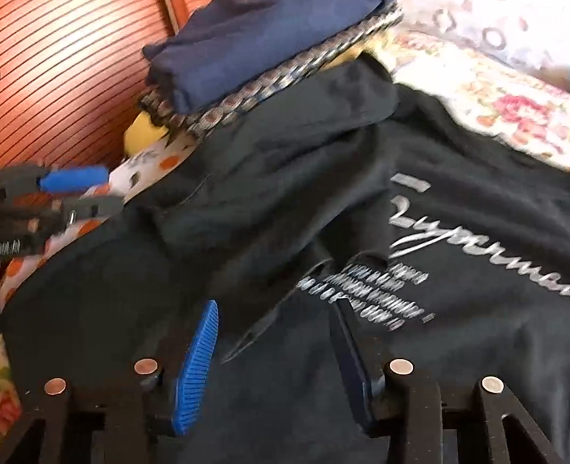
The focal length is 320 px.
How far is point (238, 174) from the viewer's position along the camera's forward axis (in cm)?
22.9

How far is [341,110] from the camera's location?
24.1 centimetres

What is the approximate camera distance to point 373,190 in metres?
0.212

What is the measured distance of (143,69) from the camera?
663mm

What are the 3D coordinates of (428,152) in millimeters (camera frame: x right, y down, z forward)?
(111, -60, 224)

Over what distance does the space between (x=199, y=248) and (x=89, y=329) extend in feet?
0.312

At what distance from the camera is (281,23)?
0.827 ft

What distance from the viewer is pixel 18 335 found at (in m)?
0.174

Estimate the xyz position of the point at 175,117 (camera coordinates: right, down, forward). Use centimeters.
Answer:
(-9.6, -10.1, 26.0)

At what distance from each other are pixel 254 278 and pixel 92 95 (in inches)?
27.26

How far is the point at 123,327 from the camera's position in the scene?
17.3 cm

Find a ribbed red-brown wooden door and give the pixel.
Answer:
(44, 10)

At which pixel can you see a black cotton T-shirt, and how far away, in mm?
(506, 246), 169 mm

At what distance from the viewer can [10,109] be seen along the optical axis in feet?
1.508

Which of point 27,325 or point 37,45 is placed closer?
point 27,325

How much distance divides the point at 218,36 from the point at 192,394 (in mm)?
266

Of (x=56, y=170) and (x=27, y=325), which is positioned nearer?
(x=27, y=325)

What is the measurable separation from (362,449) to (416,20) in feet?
6.856

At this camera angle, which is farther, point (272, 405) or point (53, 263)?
point (53, 263)
